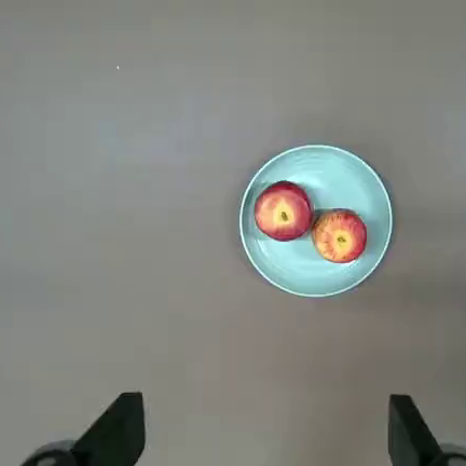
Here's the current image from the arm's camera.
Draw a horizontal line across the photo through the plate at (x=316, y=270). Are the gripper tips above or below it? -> below
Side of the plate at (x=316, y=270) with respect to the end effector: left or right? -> right
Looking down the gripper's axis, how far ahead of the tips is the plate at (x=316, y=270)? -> roughly 42.6 cm
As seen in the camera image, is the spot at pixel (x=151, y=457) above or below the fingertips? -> below
